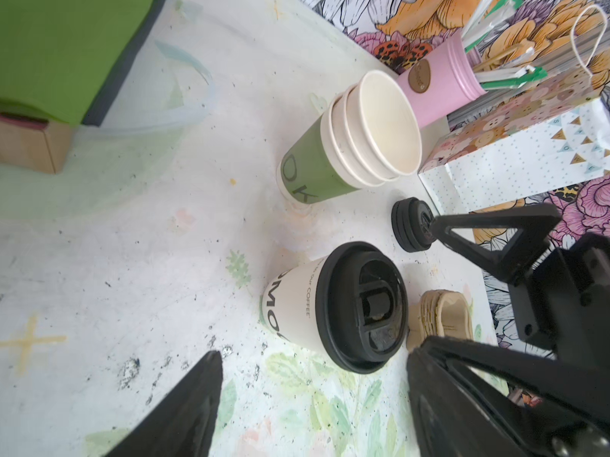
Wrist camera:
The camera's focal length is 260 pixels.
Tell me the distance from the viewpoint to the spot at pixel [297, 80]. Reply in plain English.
In camera coordinates, the spot at pixel [297, 80] has a depth of 361 millimetres.

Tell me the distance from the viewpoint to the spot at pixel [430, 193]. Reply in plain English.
In camera coordinates, the spot at pixel [430, 193] has a depth of 538 millimetres.

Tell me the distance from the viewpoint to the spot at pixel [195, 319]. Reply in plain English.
In camera coordinates, the spot at pixel [195, 319] has a depth of 225 millimetres.

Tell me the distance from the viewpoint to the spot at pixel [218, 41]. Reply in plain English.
In camera coordinates, the spot at pixel [218, 41] has a depth of 294 millimetres.

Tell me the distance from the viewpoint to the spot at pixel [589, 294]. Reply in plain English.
In camera coordinates, the spot at pixel [589, 294] has a depth of 134 millimetres.

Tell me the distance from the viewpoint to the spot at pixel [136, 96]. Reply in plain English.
In camera coordinates, the spot at pixel [136, 96] has a depth of 230 millimetres.

